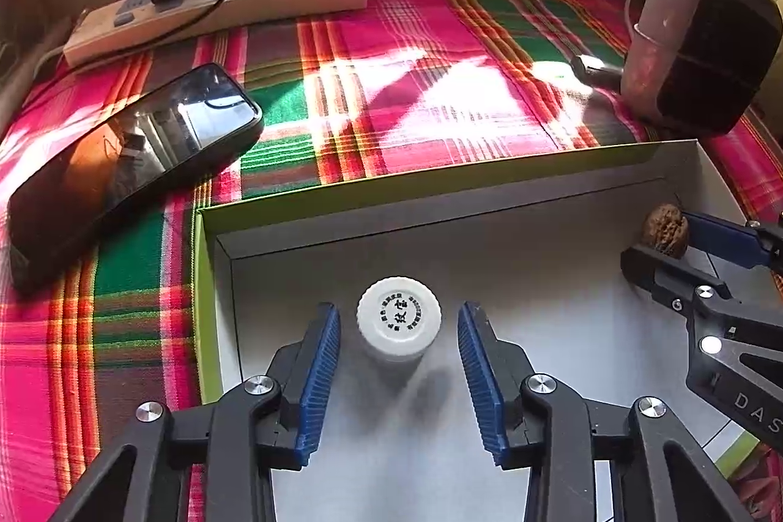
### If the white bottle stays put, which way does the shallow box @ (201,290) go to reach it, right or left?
right

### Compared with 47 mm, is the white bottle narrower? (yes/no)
yes

